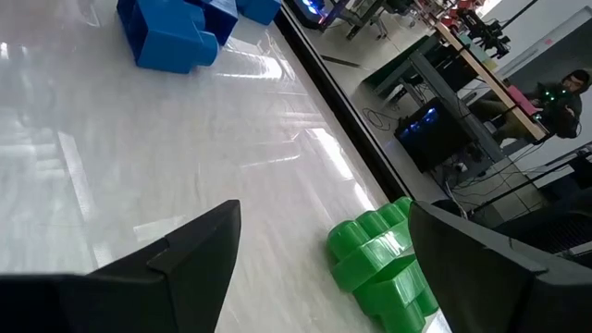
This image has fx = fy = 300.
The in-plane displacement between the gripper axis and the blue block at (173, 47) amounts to 98 mm left and 60 mm up.
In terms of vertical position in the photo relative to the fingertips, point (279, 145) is further up.
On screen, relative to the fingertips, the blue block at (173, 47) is higher.
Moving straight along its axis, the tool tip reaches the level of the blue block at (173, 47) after 132 mm.
